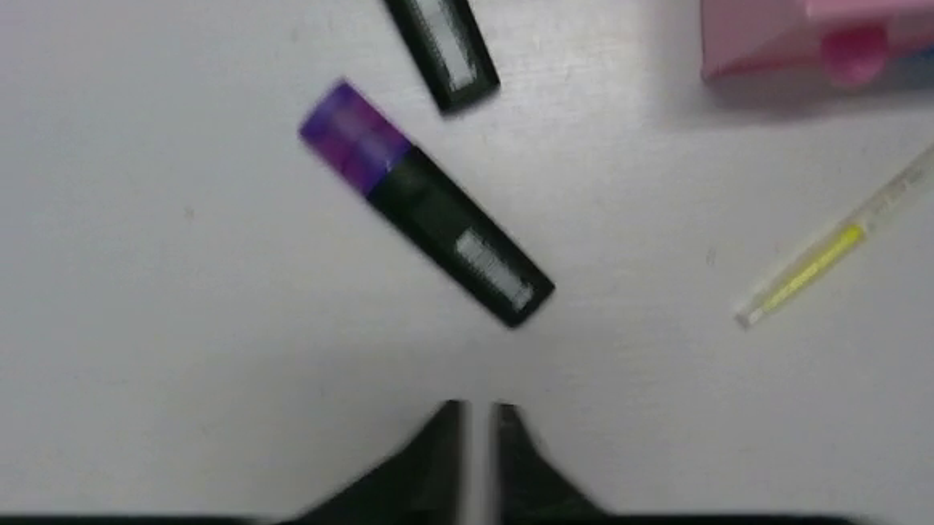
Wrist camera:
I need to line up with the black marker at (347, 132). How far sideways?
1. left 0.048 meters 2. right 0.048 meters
1

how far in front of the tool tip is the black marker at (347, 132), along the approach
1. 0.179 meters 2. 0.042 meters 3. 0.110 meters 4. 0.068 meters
3

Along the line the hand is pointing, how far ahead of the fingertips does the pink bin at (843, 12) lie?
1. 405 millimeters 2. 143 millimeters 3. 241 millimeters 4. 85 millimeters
4

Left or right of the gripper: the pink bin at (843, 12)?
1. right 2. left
1

